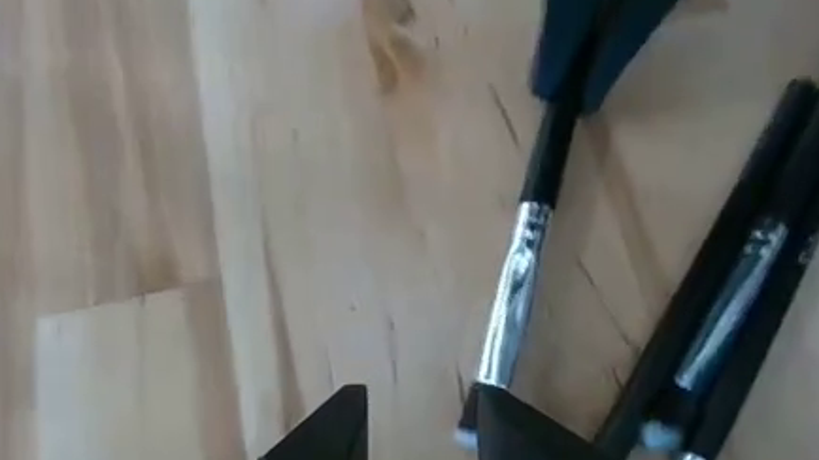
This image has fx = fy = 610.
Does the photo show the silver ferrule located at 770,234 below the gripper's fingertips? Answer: no
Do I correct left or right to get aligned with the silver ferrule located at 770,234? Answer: right
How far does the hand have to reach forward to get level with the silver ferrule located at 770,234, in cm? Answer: 2.8
